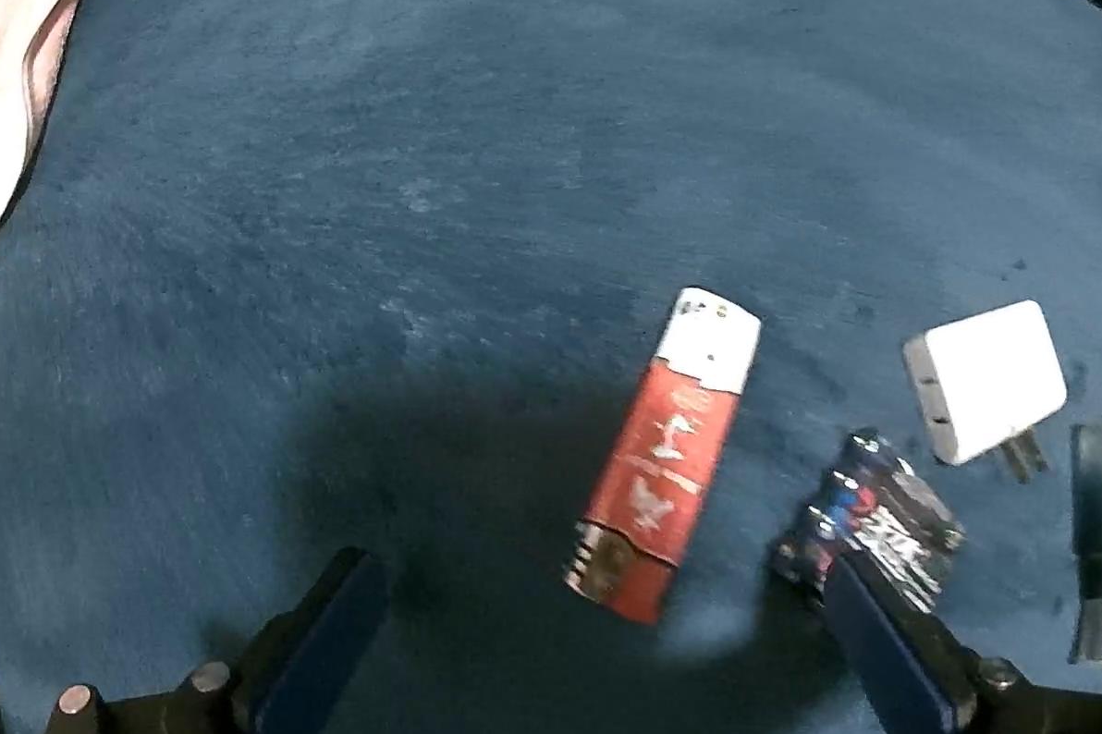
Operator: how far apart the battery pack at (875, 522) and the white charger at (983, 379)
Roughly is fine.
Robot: approx. 6 centimeters
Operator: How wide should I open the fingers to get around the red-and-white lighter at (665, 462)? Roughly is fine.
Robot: approx. 2 centimeters
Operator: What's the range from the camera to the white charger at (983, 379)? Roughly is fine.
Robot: approx. 15 centimeters
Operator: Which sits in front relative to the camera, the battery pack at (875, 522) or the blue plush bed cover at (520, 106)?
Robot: the battery pack
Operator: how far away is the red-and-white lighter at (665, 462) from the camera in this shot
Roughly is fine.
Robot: approx. 13 centimeters
